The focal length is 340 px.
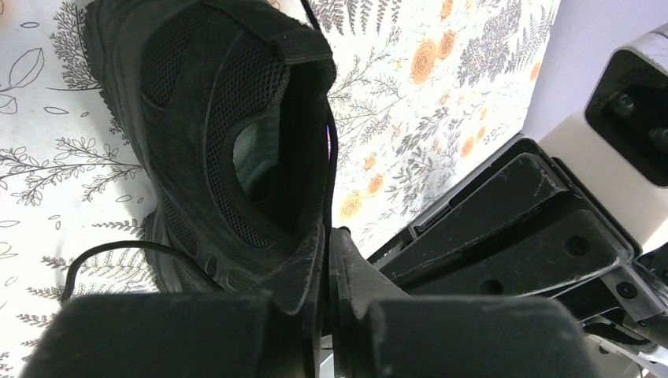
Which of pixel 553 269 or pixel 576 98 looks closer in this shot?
pixel 553 269

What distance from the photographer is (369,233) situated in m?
0.432

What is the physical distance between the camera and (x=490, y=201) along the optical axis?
13.9 centimetres

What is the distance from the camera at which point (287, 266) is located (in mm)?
97

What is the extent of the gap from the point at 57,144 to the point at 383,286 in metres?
0.180

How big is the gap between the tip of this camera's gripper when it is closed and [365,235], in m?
0.280

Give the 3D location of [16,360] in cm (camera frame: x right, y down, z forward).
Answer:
(-18.9, 9.9, 20.0)

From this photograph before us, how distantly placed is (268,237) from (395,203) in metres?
0.304

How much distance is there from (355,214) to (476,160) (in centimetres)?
30.4

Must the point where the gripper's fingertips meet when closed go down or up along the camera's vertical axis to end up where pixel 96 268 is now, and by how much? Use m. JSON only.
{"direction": "down", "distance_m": 0.029}

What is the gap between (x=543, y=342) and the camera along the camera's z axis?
1.21 inches

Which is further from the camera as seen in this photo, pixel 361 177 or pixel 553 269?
pixel 361 177

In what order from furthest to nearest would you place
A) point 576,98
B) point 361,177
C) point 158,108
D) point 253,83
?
point 576,98
point 361,177
point 158,108
point 253,83

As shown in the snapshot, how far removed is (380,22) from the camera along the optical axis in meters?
0.286

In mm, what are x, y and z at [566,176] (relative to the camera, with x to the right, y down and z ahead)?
(95, -6, 137)

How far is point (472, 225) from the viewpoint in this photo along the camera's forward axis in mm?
139

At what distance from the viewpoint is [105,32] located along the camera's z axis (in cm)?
14.2

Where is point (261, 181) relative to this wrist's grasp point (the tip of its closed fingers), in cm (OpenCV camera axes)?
(-4.2, -2.5, 5.1)

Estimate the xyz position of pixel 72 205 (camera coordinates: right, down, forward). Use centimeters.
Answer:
(-14.5, 0.7, 18.4)

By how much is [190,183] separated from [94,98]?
0.258 feet

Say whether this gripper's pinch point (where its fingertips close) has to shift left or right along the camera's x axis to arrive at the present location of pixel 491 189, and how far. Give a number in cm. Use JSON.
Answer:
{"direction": "right", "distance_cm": 6.7}

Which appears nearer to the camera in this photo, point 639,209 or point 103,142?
point 639,209

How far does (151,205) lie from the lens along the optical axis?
0.709 ft

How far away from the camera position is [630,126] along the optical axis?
12.4cm

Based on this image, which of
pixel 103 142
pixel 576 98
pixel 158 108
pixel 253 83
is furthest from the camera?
pixel 576 98

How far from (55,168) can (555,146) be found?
0.241 metres

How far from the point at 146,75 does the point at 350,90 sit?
0.190 metres
